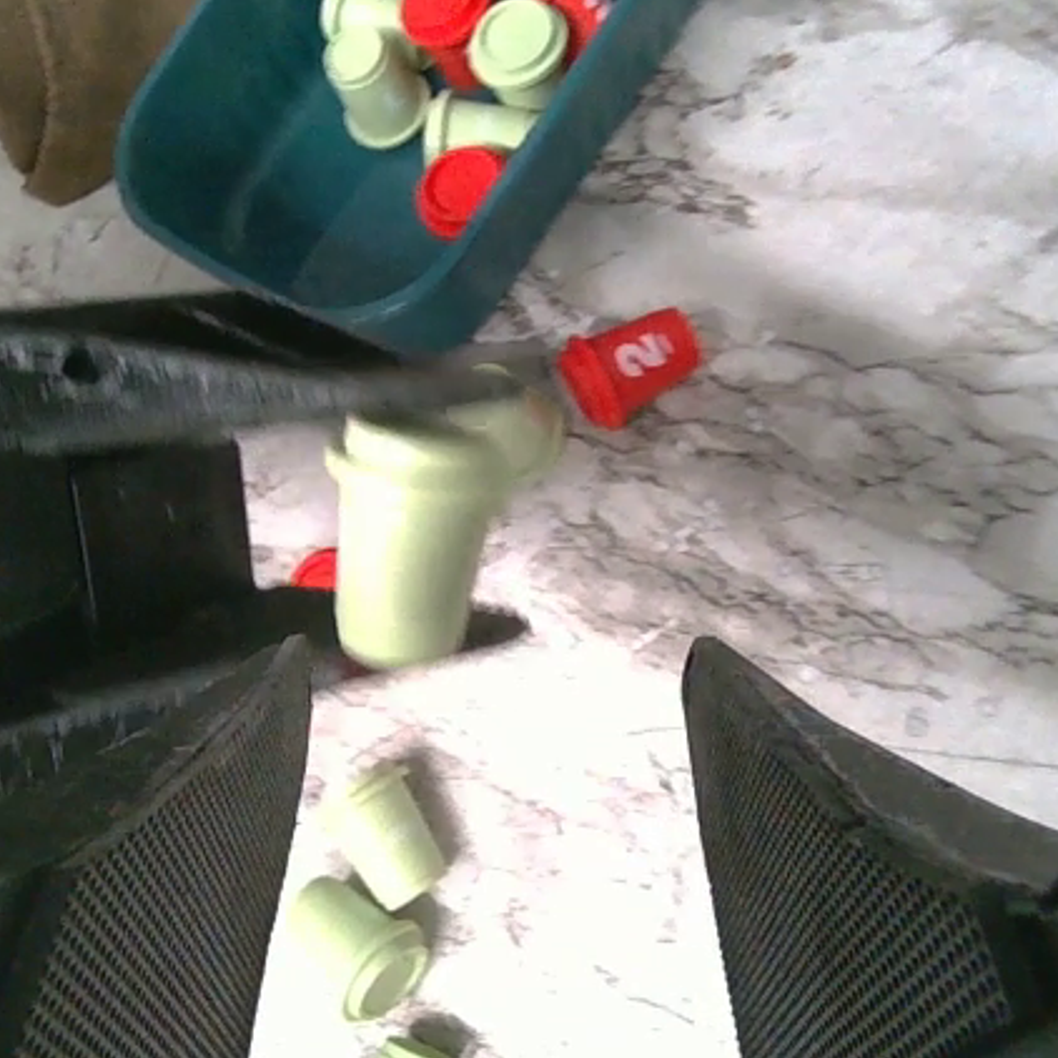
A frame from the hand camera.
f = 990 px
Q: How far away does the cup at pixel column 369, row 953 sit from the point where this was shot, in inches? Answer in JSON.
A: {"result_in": 12.2}
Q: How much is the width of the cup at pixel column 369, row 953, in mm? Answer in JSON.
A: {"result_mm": 27}
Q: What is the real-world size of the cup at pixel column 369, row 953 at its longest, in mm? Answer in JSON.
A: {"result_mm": 47}
